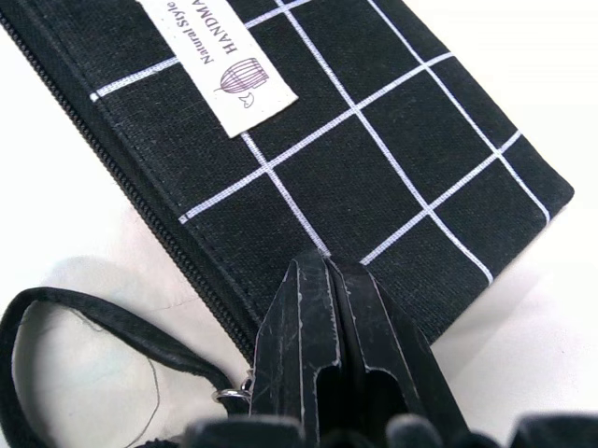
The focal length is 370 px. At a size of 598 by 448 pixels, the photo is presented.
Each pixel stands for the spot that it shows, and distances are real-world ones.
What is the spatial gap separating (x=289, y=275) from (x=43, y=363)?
0.244 feet

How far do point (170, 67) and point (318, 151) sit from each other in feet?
0.164

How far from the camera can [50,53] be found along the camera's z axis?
0.335 feet

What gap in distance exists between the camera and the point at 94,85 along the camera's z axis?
0.101 metres

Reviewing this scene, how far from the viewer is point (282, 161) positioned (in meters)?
0.109

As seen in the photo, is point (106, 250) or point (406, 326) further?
point (106, 250)

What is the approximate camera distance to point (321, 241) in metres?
0.106

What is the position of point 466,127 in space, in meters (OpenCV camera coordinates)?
(0.063, -0.035, 0.134)

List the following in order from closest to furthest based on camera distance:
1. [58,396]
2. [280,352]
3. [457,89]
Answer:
[280,352] < [58,396] < [457,89]

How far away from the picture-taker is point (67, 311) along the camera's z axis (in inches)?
4.09

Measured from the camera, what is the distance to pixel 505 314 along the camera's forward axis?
13.4cm

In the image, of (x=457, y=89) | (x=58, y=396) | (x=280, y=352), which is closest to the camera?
(x=280, y=352)

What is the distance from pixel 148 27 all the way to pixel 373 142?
0.253 ft

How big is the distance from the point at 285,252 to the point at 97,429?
0.229ft

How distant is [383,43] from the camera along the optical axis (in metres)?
0.135

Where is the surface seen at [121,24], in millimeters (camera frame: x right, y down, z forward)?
(-51, -59, 107)

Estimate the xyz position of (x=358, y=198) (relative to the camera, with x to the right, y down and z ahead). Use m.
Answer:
(0.020, -0.008, 0.113)

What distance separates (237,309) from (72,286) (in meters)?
0.051

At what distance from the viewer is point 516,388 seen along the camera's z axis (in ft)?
0.416

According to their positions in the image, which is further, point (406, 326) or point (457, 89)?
point (457, 89)

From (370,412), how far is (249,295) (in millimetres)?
44

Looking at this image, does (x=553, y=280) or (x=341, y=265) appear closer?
(x=341, y=265)

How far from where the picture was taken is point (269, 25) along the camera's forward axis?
0.398ft
